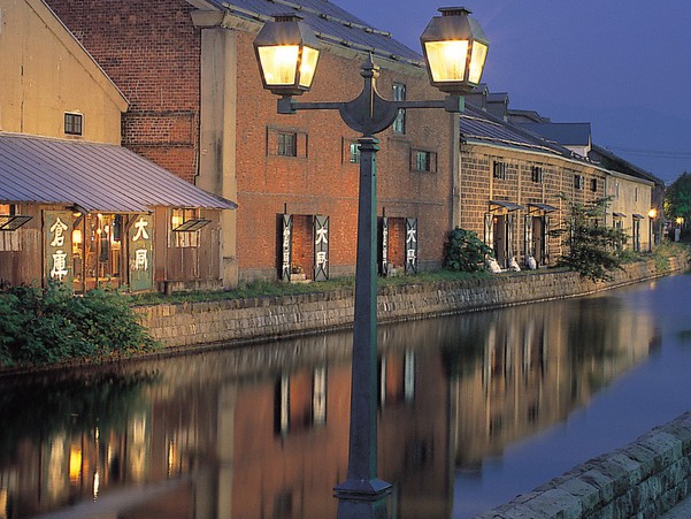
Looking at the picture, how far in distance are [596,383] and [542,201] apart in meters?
34.3

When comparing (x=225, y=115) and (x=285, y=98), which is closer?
(x=285, y=98)

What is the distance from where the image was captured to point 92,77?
3239 cm

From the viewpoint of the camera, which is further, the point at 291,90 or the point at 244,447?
the point at 244,447

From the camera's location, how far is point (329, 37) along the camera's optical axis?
39.3m

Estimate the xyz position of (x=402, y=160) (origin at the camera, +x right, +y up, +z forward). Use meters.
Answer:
(2.08, 3.58, 45.32)

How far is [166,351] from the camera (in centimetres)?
2695

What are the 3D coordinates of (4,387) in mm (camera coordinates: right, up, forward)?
(-5818, -2172, 21724)

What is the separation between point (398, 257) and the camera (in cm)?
4537

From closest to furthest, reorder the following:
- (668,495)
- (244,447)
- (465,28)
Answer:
(465,28), (668,495), (244,447)

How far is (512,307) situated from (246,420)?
27.1 metres

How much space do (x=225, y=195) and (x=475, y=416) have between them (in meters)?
14.6

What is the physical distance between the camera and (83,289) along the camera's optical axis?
1110 inches

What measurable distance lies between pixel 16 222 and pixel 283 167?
12.4 meters

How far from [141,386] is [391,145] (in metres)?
23.5

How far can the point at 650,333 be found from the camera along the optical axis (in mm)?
36123

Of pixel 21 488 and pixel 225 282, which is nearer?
pixel 21 488

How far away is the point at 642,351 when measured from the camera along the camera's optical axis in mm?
31284

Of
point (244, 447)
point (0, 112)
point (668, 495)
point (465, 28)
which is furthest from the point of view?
point (0, 112)

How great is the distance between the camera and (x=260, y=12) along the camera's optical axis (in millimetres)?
36285

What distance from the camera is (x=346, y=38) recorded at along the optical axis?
42.4 meters

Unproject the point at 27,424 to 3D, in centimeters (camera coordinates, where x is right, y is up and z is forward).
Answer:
(-458, -237, 1835)

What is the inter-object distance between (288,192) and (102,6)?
24.4 ft
